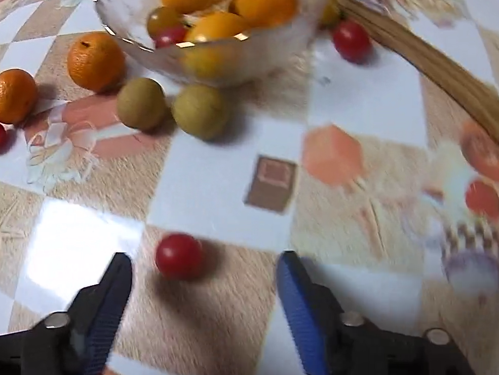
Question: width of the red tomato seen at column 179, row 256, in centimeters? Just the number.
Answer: 2.1

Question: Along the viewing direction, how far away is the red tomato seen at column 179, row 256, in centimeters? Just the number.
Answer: 11.9

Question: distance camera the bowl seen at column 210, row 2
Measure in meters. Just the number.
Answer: 0.162

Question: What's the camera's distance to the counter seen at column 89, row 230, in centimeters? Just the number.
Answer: 15.0

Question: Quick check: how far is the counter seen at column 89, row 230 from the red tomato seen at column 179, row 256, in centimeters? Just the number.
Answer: 5.7

